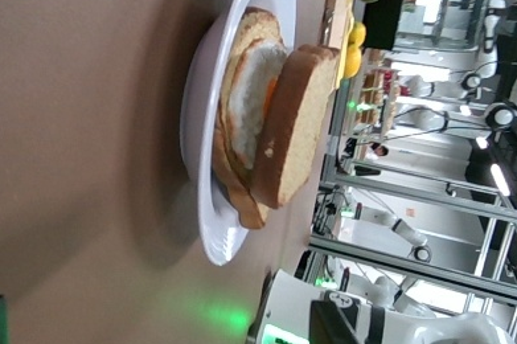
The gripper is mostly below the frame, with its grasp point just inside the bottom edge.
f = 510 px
The up/down offset of the top slice located at [294, 122] from the tool axis, in the tool frame, is 56 mm up.
Compared with the jaws, the top slice located at [294, 122] is off to the right.
